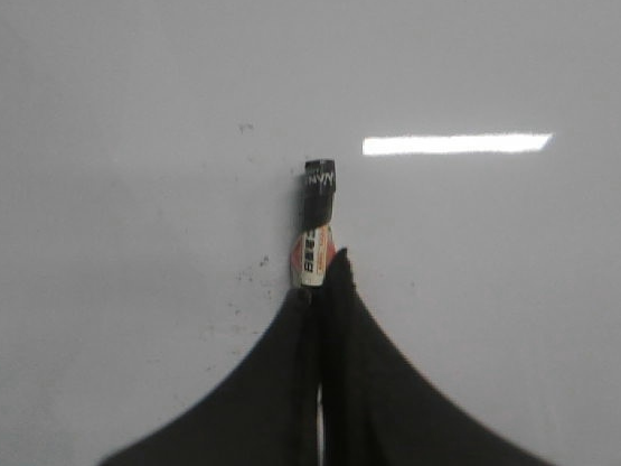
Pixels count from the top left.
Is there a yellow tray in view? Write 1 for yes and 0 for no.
0
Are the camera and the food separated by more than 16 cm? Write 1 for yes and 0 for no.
not found
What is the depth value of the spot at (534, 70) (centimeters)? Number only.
34.9
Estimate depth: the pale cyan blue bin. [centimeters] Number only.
can't see any pale cyan blue bin
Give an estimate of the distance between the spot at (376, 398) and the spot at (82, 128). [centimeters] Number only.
34.3
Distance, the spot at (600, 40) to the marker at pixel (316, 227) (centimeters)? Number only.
21.8
